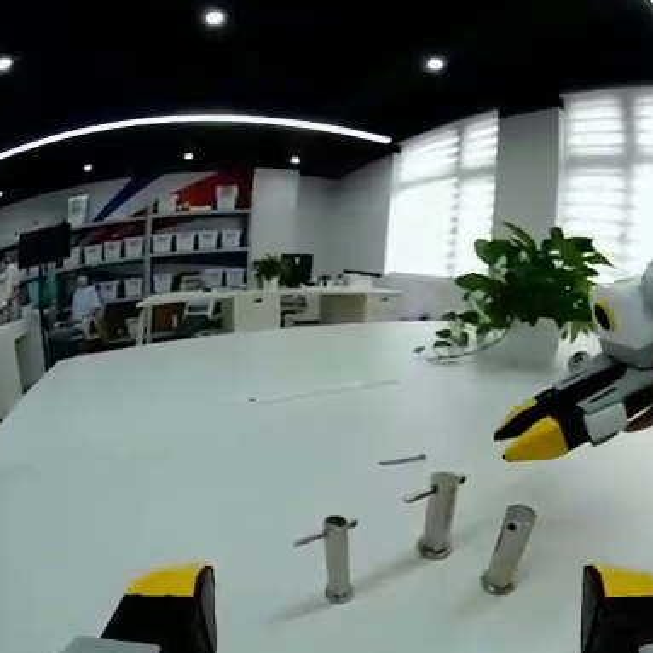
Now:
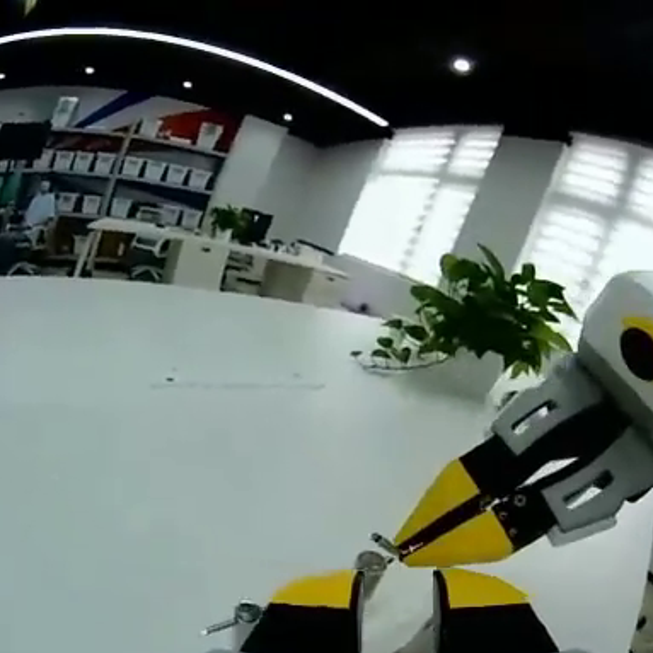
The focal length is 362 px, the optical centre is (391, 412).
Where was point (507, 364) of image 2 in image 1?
[560, 326]
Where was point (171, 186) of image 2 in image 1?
[206, 252]
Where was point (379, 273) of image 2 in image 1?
[430, 282]
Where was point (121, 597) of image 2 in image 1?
[226, 558]
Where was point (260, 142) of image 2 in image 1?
[277, 190]
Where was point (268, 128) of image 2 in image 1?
[281, 175]
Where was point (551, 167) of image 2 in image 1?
[555, 135]
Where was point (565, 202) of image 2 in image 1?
[579, 164]
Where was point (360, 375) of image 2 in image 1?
[427, 367]
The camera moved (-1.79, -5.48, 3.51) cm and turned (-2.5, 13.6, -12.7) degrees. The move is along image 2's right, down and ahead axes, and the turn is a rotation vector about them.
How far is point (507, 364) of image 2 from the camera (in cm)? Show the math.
In image 1: (560, 326)
Lens distortion: too large to triangulate
Depth by eye ≈ 78.1 cm
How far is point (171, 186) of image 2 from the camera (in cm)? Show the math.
In image 1: (206, 252)
Lens distortion: too large to triangulate
Depth by eye ≈ 337.6 cm
